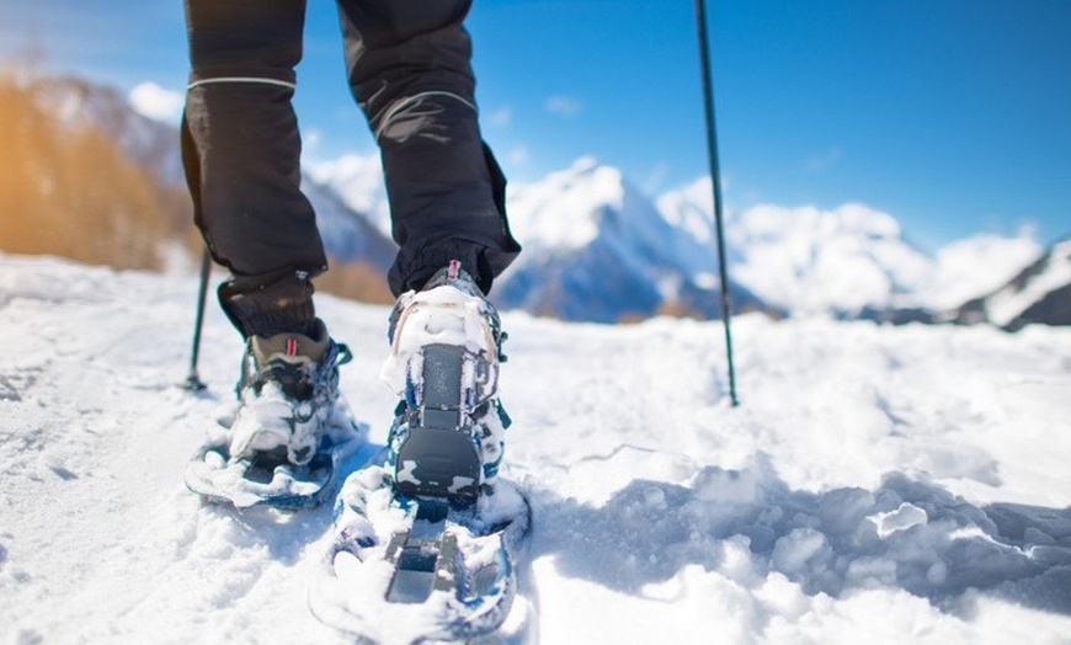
Input: What is the depth value of the hiking boot near column 445, row 389?
Output: 82.7 cm.
Input: Between point column 445, row 495 and point column 374, row 56, what's closest to the camera?
Output: Point column 445, row 495.
Input: From this vantage point, how far off is point column 441, row 250?
Output: 90.9 cm.
Input: Next, the distance between the hiking boot near column 445, row 389 and point column 445, row 495.
Output: 13.4 cm.
Input: Please report the distance between the lens and point column 224, row 5.
Output: 91.9 cm.
Input: Now find how far point column 441, row 250 is from point column 374, row 56.
Output: 31.3 cm.
